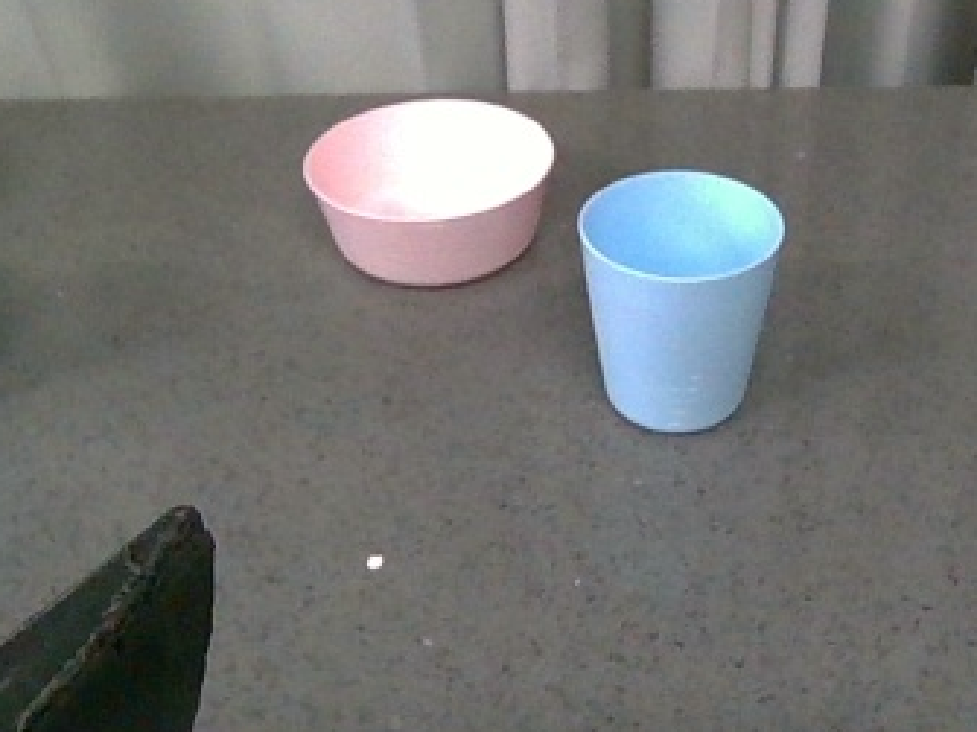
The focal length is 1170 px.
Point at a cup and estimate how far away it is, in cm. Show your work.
Pixel: (680, 246)
Endpoints: (680, 173), (680, 430)
Span in pixels = 430 - 173 = 257 px
Physical span ~ 10.2 cm
Depth = focal length * physical span / span in pixels = 1170 * 10.2 / 257 = 46.4 cm
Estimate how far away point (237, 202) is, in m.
0.618
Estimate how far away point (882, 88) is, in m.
0.735
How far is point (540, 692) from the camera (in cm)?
35.9
